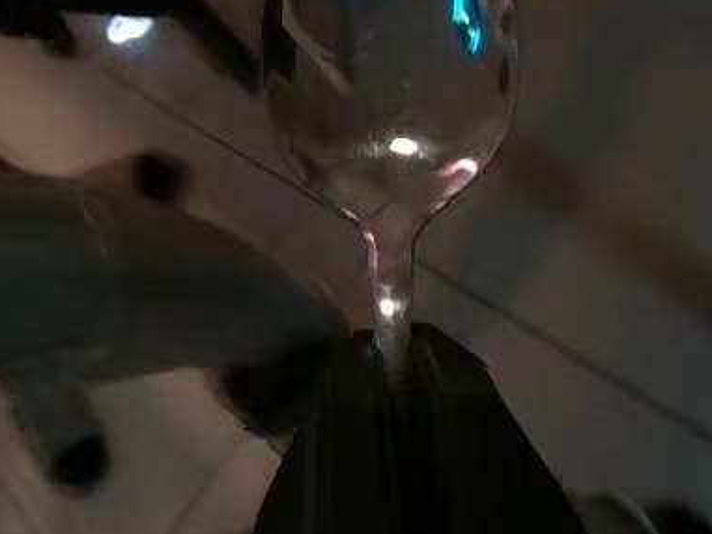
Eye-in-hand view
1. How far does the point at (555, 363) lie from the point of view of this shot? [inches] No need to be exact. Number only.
30
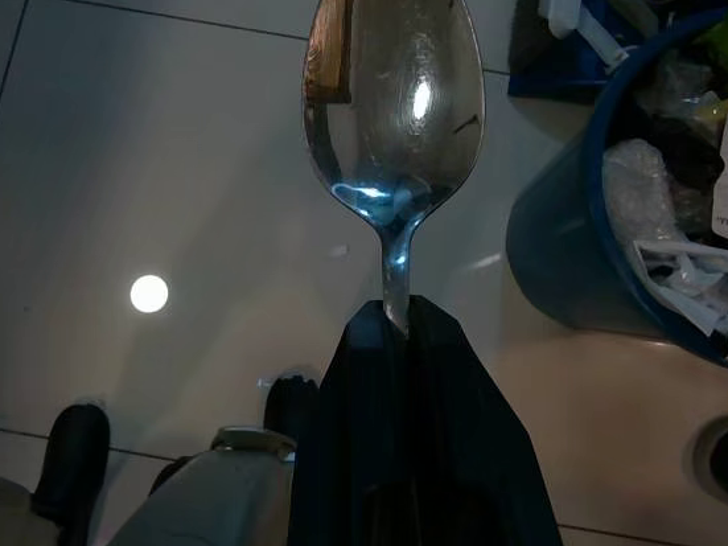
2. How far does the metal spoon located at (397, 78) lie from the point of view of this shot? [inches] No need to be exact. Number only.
4
